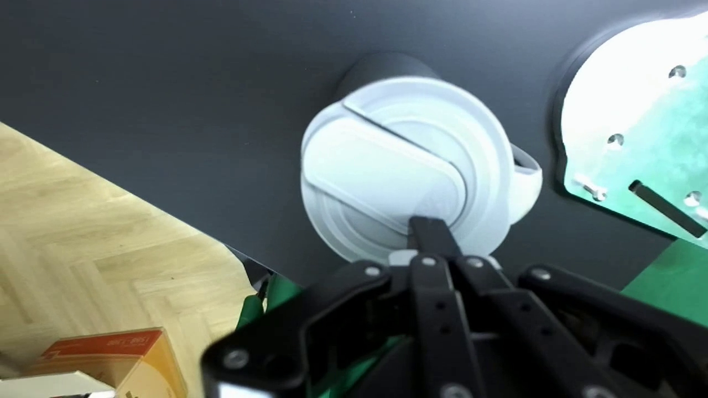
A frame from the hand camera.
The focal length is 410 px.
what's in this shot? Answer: A black gripper over a dark surface, at a white lidded container with a handle, with a wood-patterned floor and an orange box at lower left and a green and white metal plate at right.
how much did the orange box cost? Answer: Can't tell its price from the photo.
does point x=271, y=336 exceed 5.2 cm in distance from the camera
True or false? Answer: True
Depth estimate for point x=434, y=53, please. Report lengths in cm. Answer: 37.0 cm
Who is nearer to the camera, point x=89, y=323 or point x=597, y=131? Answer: Point x=597, y=131
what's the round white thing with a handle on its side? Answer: a lidded jug or mug
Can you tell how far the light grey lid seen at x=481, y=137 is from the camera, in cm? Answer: 16.0 cm
